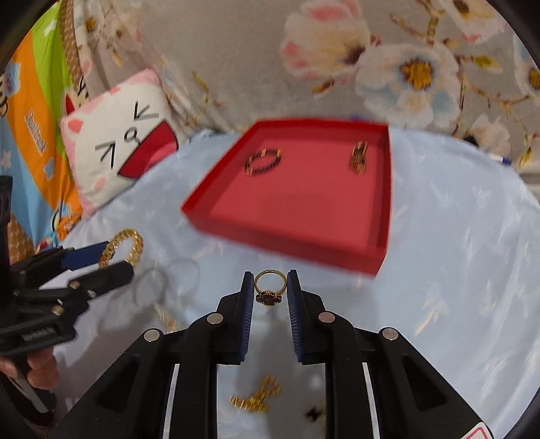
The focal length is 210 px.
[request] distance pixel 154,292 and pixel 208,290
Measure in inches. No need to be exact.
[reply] ~3 inches.
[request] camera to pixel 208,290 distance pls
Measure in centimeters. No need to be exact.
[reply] ~22 centimeters.
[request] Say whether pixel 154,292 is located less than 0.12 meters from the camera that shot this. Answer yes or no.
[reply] No.
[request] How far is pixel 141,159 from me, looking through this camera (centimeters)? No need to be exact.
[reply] ~44 centimeters.
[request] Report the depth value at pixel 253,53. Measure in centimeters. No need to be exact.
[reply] ~32 centimeters.
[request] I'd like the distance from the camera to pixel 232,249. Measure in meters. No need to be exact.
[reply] ~0.25 meters.
